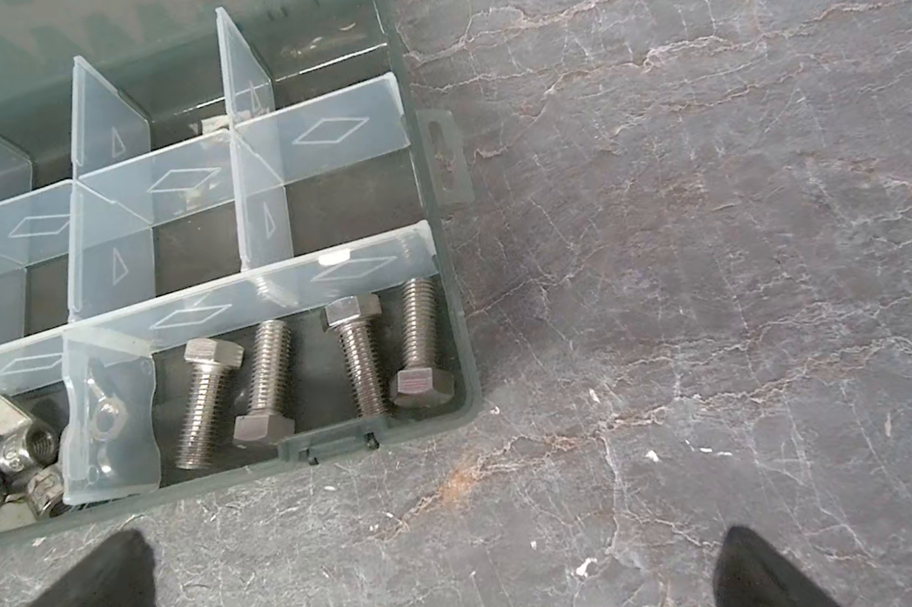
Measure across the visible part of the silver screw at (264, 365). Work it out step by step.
Real span ≈ 4.9 cm
Opposite edges: (264, 322), (264, 442)
Span in pixels = 442 - 322 = 120 px
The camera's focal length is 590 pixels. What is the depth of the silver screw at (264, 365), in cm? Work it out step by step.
Distance = focal length · real span / span in pixels = 590 · 4.9 / 120 = 24.1 cm
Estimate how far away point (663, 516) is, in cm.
22.3
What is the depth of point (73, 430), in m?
0.216
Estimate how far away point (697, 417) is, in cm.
23.2
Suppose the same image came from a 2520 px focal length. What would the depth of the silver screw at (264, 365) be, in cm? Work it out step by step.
Distance = focal length · real span / span in pixels = 2520 · 4.9 / 120 = 102.9 cm
